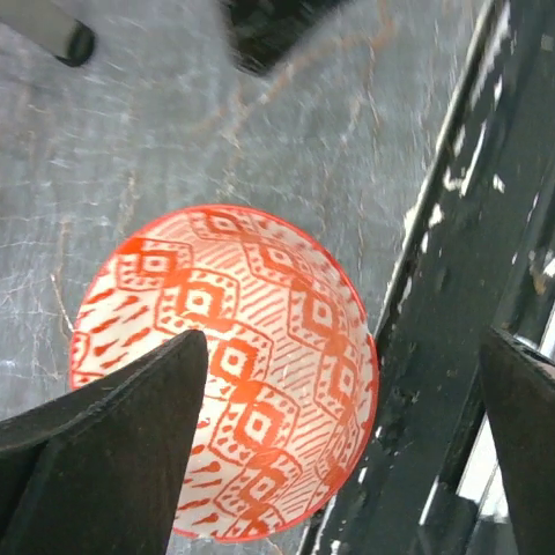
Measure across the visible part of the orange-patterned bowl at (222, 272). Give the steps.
Physical span: about 11.6 cm
Edge pixels: (138, 233), (329, 497)
Span in the image = sqrt((329 - 138)^2 + (497 - 233)^2) = 326 px
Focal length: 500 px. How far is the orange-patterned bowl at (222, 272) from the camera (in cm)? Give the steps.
Depth = focal length * physical span / span in the image = 500 * 11.6 / 326 = 17.8 cm
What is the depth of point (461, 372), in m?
0.21
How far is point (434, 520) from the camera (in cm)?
20.6
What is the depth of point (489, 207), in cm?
20.9
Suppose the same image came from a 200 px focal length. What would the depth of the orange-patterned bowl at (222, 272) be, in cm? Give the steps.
Depth = focal length * physical span / span in the image = 200 * 11.6 / 326 = 7.1 cm
